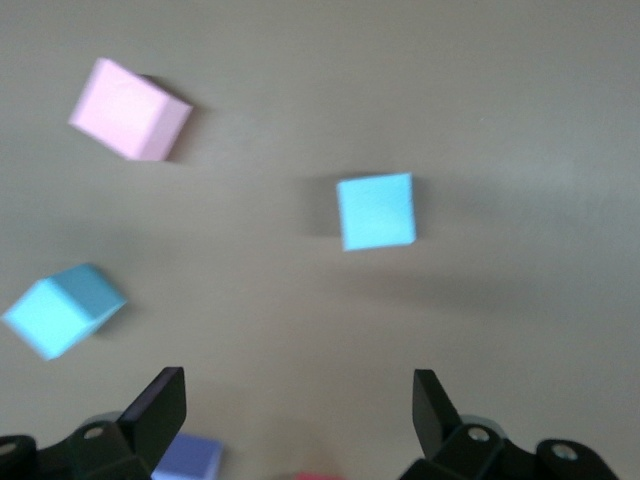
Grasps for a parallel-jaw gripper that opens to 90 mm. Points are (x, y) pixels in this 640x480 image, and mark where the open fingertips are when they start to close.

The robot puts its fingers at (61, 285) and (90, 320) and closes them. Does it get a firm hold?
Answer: No

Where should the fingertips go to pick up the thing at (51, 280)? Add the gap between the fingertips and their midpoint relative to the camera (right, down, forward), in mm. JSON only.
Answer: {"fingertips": [[37, 280], [103, 335]], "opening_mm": 85, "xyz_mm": [-258, 66, 394]}

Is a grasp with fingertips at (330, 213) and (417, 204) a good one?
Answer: Yes

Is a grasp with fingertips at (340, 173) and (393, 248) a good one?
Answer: Yes

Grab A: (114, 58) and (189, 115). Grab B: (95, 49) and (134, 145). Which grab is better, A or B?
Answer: A

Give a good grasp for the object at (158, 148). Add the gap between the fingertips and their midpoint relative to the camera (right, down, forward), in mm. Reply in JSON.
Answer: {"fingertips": [[135, 163], [143, 66]], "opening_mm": 87, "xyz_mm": [-169, -118, 355]}

